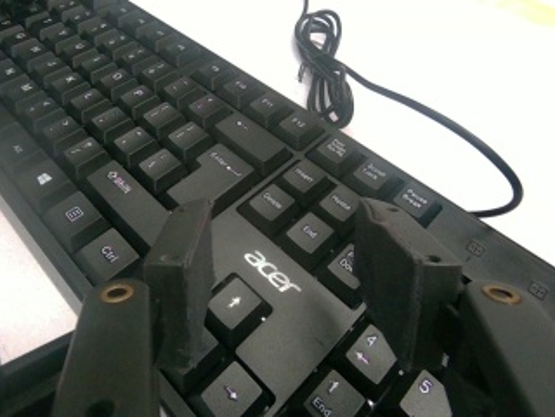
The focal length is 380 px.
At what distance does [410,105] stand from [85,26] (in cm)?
18.5

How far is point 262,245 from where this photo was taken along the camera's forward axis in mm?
138

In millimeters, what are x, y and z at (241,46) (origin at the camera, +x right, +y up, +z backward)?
(-24, 108, -249)

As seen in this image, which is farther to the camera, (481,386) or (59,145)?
(59,145)

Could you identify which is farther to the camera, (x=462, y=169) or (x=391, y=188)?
(x=462, y=169)

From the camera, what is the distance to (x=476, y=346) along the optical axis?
0.063 m

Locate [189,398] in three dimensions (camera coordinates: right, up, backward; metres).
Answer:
(-0.025, -0.054, -0.106)

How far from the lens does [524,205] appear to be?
18.8 cm

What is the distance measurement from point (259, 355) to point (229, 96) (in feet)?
0.395

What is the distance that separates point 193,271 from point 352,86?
188mm

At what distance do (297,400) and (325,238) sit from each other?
0.176 ft

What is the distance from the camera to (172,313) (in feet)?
0.237

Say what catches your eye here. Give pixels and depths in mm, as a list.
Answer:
- arrow keys (236,306): 121 mm

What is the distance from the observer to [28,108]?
6.57 inches

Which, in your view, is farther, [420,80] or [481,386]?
[420,80]

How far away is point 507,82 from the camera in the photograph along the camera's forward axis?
9.96 inches

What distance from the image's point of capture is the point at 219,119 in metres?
0.173

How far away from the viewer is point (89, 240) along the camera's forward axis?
0.435 feet
